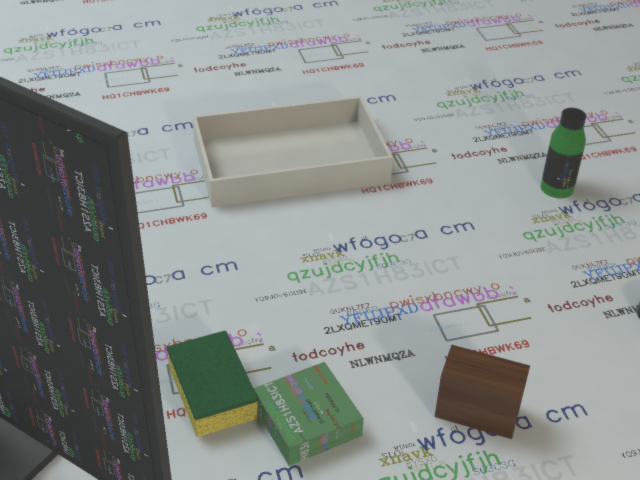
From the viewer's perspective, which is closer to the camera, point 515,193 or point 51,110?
point 51,110

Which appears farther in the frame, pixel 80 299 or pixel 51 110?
pixel 80 299

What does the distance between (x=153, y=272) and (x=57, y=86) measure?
0.435 m

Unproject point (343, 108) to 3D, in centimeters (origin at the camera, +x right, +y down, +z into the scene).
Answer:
(3.2, -18.1, 134.4)

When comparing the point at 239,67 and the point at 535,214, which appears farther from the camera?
the point at 239,67

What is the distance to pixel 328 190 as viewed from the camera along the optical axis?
1247mm

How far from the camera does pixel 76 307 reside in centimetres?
64.8

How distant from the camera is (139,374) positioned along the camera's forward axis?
0.650m

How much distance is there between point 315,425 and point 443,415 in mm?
133

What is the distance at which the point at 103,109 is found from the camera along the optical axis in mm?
1377

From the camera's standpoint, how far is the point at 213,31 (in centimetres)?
155.1

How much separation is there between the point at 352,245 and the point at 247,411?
291mm

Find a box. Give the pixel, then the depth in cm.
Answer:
(308,413), 94.1 cm

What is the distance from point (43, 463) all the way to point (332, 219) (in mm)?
464

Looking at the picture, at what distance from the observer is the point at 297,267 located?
3.737 feet

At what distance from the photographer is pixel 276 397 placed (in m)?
0.955

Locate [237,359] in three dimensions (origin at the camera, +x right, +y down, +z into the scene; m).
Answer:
(-0.083, 0.120, 0.986)

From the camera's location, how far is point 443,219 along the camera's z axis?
1212mm

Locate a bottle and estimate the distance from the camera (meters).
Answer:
[564,154], 1.205 meters
